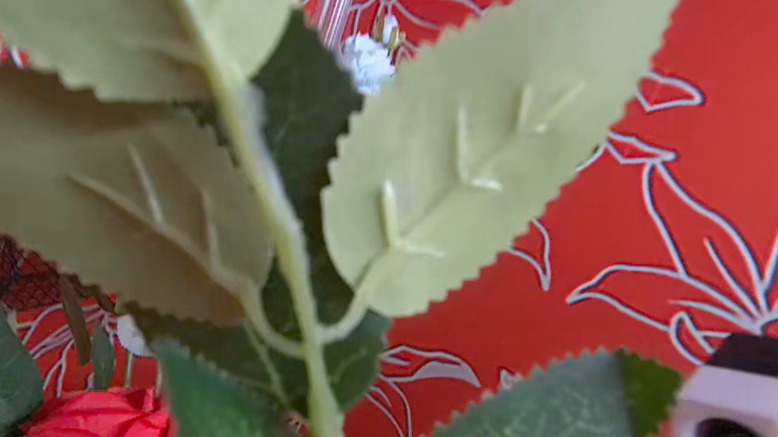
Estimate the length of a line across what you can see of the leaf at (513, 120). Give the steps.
True size ≈ 2.4 cm
Edges: (436, 42), (570, 179)
Size in pixels = √((570 − 436)² + (179 − 42)²) = 192 px
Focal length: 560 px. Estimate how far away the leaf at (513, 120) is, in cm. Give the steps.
Depth = focal length × true size / size in pixels = 560 × 2.4 / 192 = 7.0 cm
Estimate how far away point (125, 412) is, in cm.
25.7
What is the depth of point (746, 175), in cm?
57.5
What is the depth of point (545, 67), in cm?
6.9
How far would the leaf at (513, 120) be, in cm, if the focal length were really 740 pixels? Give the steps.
Depth = focal length × true size / size in pixels = 740 × 2.4 / 192 = 9.2 cm
